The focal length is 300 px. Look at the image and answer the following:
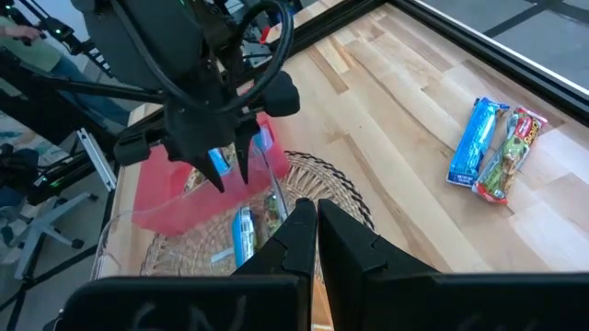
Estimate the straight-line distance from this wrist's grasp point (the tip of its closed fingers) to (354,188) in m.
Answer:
0.311

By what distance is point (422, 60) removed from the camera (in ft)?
1.660

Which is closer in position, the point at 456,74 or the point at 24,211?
the point at 456,74

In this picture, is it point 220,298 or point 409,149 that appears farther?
point 409,149

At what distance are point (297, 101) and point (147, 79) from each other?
0.478 ft

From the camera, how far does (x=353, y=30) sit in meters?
0.645

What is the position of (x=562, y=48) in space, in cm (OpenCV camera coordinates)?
(125.9, -53.4, 138.2)

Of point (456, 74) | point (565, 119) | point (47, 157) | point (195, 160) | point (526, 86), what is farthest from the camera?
point (47, 157)

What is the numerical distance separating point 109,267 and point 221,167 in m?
0.264

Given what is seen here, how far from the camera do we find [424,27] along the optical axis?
1.818 feet

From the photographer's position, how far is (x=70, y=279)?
1.825 metres

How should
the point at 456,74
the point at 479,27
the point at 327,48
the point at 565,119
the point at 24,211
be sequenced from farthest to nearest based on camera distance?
the point at 24,211, the point at 479,27, the point at 327,48, the point at 456,74, the point at 565,119

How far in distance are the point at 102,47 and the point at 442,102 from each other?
0.423 meters

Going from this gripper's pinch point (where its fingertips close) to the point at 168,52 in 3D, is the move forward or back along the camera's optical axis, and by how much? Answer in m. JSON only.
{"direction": "forward", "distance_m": 0.087}

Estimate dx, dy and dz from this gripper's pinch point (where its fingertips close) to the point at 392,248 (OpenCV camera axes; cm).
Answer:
(1.3, 0.1, -3.9)

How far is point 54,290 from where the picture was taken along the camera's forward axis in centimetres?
183.4

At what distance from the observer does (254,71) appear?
2.227 feet

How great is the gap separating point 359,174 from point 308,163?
0.083 metres

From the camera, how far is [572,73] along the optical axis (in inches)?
50.83

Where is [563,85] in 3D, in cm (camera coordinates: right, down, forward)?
(32.7, -9.4, 35.7)

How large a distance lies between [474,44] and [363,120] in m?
0.205

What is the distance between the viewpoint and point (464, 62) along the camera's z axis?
46.4 centimetres

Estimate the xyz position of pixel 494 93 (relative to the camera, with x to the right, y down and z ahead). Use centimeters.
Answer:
(28.0, -9.6, 41.1)

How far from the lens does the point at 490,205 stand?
0.329 metres

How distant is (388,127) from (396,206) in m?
0.134

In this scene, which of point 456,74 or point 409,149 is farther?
point 456,74

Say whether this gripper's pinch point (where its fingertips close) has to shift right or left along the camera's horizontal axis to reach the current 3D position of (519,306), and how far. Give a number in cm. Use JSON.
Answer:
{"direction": "right", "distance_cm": 1.6}
